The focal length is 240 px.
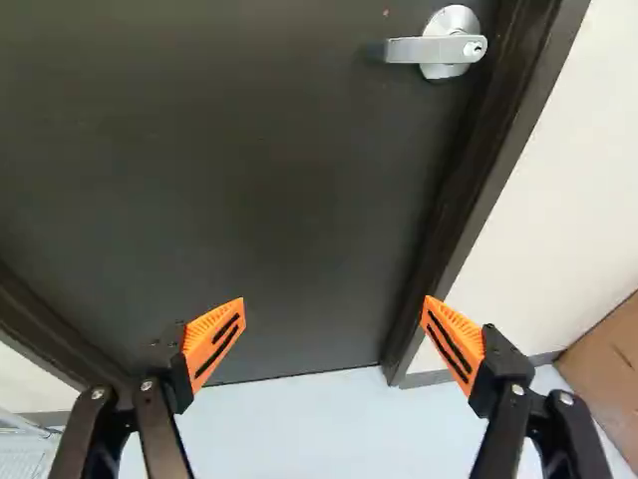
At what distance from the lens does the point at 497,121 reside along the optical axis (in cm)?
33.9

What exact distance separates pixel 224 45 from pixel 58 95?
0.246 meters

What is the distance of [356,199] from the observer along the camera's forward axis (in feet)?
1.548

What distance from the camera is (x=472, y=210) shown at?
1.357 feet

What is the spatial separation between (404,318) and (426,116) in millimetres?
559

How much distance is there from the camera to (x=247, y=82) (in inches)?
13.05

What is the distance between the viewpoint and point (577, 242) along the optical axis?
56.6 cm

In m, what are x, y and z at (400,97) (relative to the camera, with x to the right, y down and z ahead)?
(0.113, -0.234, 0.364)

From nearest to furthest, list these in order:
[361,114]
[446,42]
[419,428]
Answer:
[446,42]
[361,114]
[419,428]

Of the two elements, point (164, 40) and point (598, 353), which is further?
point (598, 353)

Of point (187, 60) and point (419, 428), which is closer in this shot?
point (187, 60)

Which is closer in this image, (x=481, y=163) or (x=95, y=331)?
(x=481, y=163)

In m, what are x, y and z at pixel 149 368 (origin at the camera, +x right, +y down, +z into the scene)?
(-0.080, 0.053, 0.107)

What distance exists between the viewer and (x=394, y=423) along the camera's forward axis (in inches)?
33.07

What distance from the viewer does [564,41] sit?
26.3 centimetres

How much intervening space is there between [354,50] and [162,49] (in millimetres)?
248

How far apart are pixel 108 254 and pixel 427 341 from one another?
89.1cm

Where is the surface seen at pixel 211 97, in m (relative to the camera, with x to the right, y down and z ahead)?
(-0.163, -0.217, 0.338)

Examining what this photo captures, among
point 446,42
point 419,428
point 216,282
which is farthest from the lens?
point 419,428

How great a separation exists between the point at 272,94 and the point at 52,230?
1.644ft

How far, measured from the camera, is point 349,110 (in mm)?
368

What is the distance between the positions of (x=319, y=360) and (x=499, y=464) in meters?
0.923

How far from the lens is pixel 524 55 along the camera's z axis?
0.288 metres
